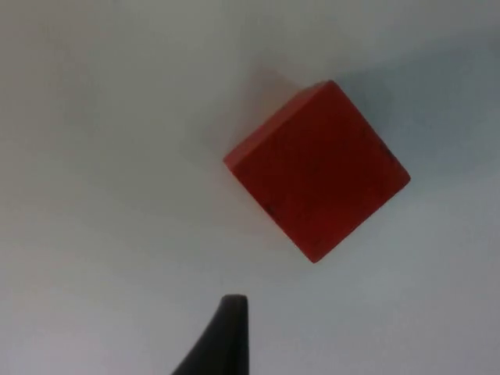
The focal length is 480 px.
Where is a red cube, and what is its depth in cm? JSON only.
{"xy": [316, 180], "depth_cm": 18.1}
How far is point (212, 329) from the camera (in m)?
0.096
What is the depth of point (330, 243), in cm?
18.4
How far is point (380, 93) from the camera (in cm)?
23.1
